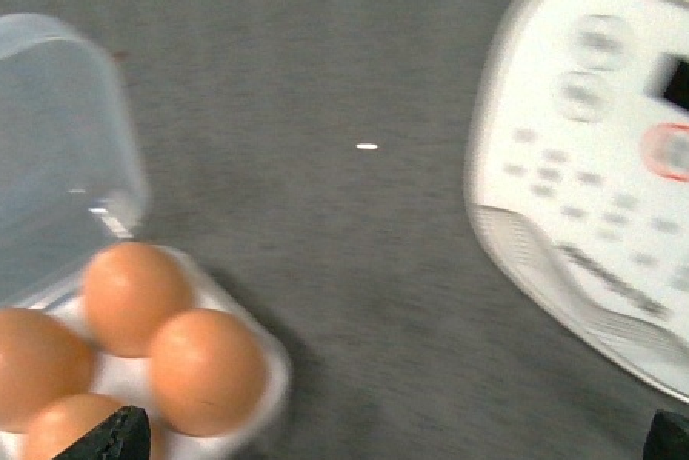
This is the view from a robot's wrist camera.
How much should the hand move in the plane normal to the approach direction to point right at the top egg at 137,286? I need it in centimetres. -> left 8.3 / down 4.3
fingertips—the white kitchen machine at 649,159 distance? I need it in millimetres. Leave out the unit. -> 144
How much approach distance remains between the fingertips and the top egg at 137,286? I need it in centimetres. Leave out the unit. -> 12.2
